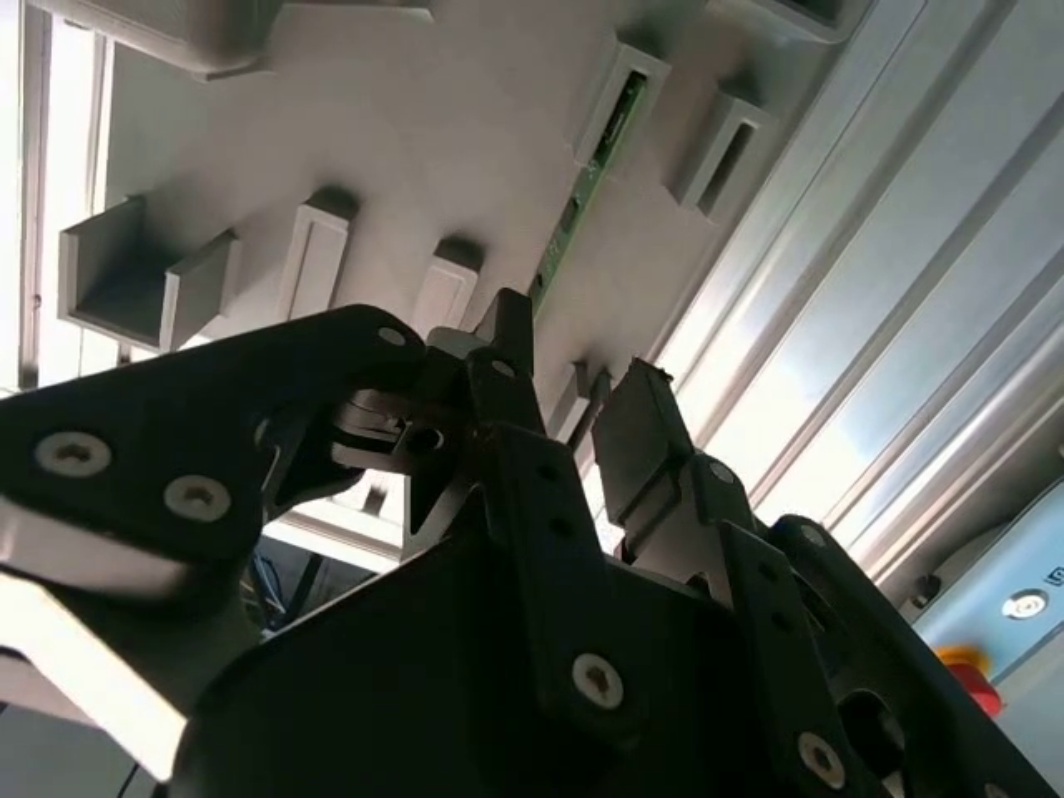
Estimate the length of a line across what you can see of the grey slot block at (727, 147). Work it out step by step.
Real span ≈ 3.4 cm
Edges: (700, 208), (749, 102)
Span in the image = sqrt((749 - 700)^2 + (208 - 102)^2) = 117 px
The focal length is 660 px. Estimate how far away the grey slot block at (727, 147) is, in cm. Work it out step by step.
Distance from the camera = focal length * real span / span in the image = 660 * 3.4 / 117 = 19.2 cm
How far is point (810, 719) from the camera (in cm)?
7.3
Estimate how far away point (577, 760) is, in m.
0.06
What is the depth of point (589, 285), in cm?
24.5
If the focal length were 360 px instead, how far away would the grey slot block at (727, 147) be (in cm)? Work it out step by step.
Distance from the camera = focal length * real span / span in the image = 360 * 3.4 / 117 = 10.5 cm
